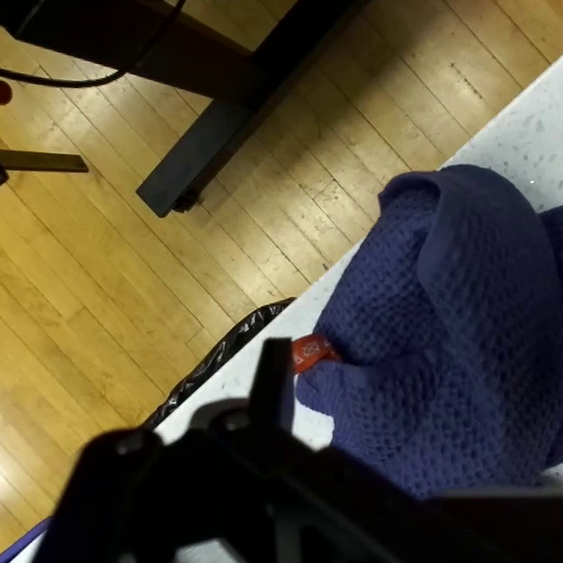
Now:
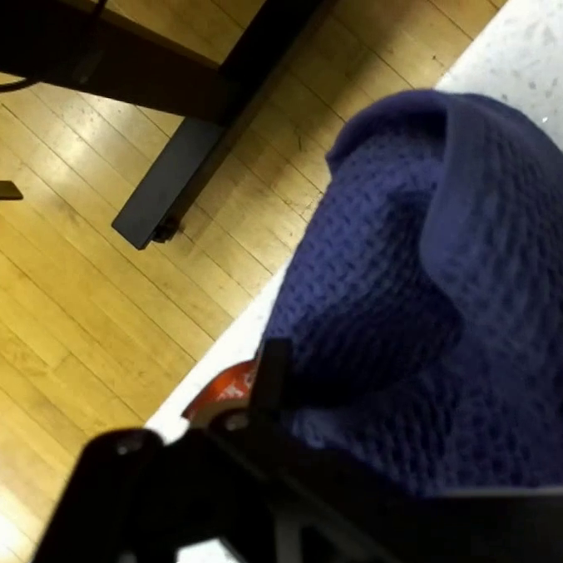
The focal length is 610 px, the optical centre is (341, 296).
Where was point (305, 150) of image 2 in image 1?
[323, 140]
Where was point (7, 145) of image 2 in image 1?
[41, 106]
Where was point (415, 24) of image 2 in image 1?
[438, 32]
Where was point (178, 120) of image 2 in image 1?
[208, 100]
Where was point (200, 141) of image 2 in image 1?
[227, 122]
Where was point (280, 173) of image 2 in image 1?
[298, 158]
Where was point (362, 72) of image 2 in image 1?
[384, 72]
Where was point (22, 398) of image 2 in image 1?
[34, 345]
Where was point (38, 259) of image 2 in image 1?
[62, 216]
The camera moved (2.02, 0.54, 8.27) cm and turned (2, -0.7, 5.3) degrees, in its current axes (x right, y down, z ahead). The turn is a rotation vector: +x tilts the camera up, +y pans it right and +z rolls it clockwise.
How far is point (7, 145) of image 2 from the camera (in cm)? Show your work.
Match in image 1: (41, 106)
Lens distortion: small
With the camera's turn undone = (41, 106) rotated by (-2, 0.7, -5.3) degrees = (38, 158)
Disparity in x = 38 - 7 = 31 px
Pixels from centre = 38 - 341 = -303 px
Depth = (focal length · move right - pixels from centre · move ahead) / disparity = (610 · 2.02 - (-303) · 8.27) / 31 = (1232.2 - (-2505.81)) / 31 = 3738.01 / 31 = 120.6 cm
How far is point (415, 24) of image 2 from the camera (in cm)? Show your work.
Match in image 1: (438, 32)
Lens distortion: small
With the camera's turn undone = (438, 32) rotated by (-2, 0.7, -5.3) degrees = (421, 48)
Disparity in y = 48 - 24 = 24 px
Pixels from centre = 48 - 296 = -248 px
Depth = (focal length · move down - pixels from centre · move ahead) / disparity = (610 · 0.54 - (-248) · 8.27) / 24 = (329.4 - (-2050.96)) / 24 = 2380.36 / 24 = 99.2 cm
